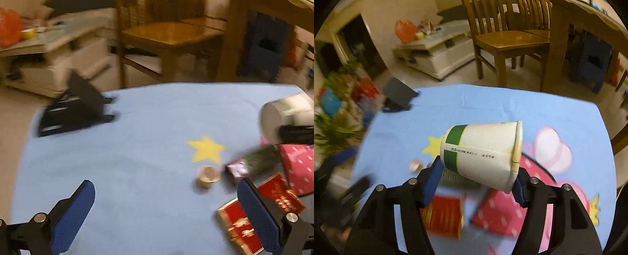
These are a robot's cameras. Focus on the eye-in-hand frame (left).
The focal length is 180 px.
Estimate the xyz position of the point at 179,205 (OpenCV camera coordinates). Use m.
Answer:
(0.023, 0.082, 0.171)

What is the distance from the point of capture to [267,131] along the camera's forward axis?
0.575ft

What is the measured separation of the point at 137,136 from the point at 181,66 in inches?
51.16

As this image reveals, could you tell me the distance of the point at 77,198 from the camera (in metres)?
0.09

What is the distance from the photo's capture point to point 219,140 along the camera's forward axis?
0.769ft

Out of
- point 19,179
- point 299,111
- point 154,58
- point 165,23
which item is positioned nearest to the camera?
point 299,111

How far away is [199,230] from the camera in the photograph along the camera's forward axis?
0.494 feet

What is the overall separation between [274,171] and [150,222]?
0.17 m

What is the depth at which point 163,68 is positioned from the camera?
70.0 centimetres

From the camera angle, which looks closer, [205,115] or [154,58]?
[205,115]

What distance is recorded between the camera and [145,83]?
1209 millimetres

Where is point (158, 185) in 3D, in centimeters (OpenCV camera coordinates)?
(0.1, 6.5, 18.9)

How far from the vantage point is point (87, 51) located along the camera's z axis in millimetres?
1130

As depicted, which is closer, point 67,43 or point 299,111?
point 299,111

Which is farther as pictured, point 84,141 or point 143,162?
point 84,141

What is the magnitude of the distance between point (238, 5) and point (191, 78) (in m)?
0.73

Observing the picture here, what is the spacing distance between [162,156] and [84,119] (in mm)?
135

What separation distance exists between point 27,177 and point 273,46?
1653mm

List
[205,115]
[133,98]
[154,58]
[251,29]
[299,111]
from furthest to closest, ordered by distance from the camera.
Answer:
[154,58] → [251,29] → [133,98] → [205,115] → [299,111]

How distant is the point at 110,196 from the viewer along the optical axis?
17.8 cm

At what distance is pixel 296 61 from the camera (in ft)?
5.10

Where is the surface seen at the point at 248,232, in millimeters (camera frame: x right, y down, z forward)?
(90, 104, 134)

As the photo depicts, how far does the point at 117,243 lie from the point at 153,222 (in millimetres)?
44
